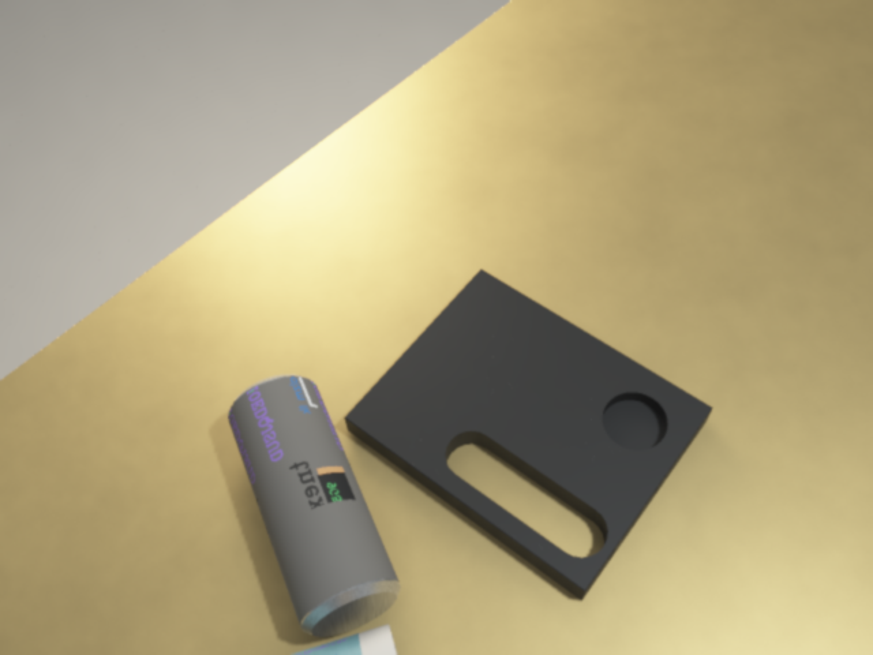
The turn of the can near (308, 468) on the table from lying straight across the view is 66 deg.
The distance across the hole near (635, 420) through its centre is 4 cm.
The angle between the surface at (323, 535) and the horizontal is 1 deg.
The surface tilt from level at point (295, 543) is 33 deg.
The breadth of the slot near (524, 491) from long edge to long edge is 3 cm.
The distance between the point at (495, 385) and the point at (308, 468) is 12 cm.
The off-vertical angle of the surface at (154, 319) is 90 deg.
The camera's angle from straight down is 33 deg.
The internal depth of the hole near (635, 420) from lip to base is 1 cm.
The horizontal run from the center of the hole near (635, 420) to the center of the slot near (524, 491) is 8 cm.
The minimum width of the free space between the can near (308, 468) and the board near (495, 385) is 1 cm.
